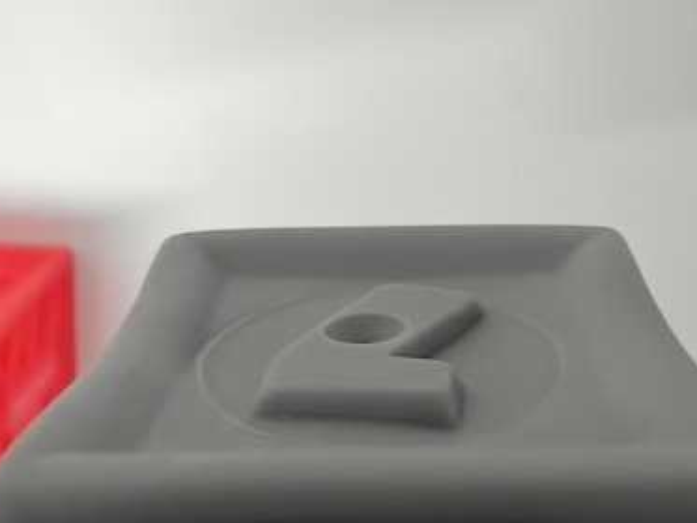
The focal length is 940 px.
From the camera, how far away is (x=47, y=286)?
0.247m

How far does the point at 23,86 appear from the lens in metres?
0.247

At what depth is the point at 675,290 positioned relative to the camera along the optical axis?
254mm

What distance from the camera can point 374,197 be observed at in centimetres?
25.1

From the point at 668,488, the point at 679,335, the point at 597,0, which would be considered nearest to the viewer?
the point at 668,488

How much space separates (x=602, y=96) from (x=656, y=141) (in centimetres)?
1.9

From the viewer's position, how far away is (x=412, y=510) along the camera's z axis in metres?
0.069

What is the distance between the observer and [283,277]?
10.5 centimetres

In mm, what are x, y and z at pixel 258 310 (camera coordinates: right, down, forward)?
(-9, 5, 98)

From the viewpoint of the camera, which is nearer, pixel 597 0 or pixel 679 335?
pixel 597 0

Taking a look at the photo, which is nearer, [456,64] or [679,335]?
[456,64]

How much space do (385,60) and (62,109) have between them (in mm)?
84

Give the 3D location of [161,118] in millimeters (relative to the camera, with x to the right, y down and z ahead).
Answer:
(-48, -37, 247)

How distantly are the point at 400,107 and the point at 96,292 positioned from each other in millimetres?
98

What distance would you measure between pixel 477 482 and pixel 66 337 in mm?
210

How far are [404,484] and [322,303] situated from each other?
0.033m

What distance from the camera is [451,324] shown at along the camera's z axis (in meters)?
0.092

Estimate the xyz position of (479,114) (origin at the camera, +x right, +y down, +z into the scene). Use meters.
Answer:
(0.034, -0.038, 0.241)

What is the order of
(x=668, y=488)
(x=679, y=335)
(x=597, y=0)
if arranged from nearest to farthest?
(x=668, y=488) → (x=597, y=0) → (x=679, y=335)

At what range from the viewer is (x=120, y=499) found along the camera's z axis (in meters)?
0.070

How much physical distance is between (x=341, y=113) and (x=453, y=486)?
0.601 ft

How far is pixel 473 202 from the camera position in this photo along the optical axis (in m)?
0.249

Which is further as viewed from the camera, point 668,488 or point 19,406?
point 19,406
